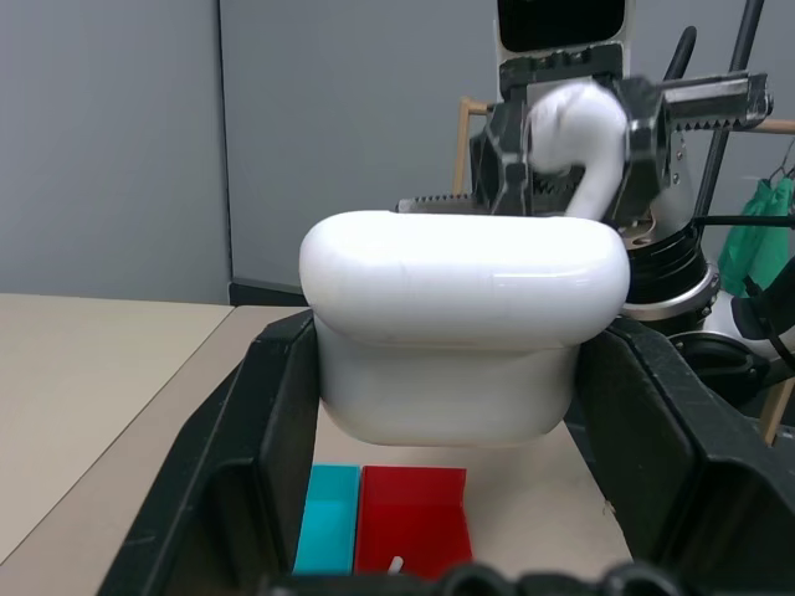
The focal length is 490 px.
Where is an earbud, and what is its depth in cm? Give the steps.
Position in the image: (583, 138)
Edges: (529, 143), (624, 155)
Size in pixels = √((624 - 529)² + (155 - 143)²) = 96 px
Real size ≈ 2.5 cm
Distance = focal length × real size / size in pixels = 490 × 2.5 / 96 = 12.8 cm
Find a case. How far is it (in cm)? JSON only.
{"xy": [466, 328], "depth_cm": 7.4}
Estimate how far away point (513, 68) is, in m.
0.156
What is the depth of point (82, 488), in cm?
32.9
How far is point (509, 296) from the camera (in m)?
0.072
